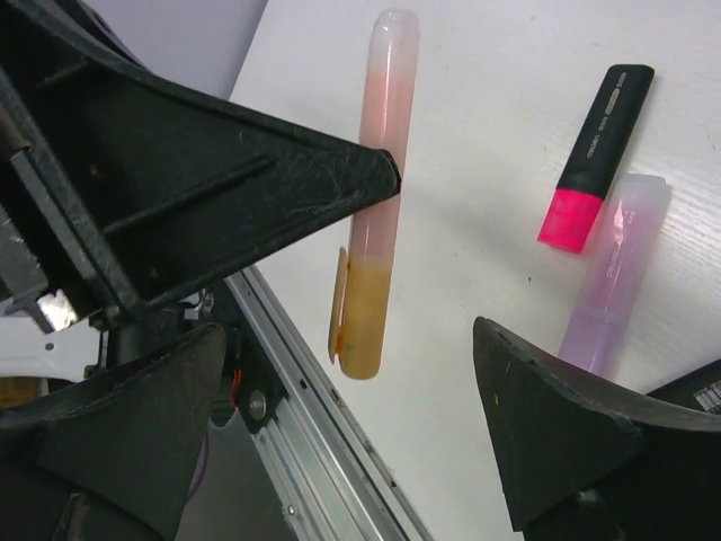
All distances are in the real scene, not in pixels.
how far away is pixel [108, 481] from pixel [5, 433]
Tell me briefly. It comes to 2.6 centimeters.
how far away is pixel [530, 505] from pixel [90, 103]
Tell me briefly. It comes to 14.8 centimeters.
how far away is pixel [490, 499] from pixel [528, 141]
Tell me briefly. It comes to 22.8 centimeters.
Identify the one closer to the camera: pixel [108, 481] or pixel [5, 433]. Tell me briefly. Pixel [5, 433].
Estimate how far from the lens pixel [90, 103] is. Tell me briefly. Maybe 11.7 centimeters.
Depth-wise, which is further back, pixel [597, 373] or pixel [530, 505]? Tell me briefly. My answer is pixel [597, 373].
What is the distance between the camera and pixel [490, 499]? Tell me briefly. Estimated at 27.5 centimeters.
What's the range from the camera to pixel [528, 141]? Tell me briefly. Maybe 28.6 centimeters.
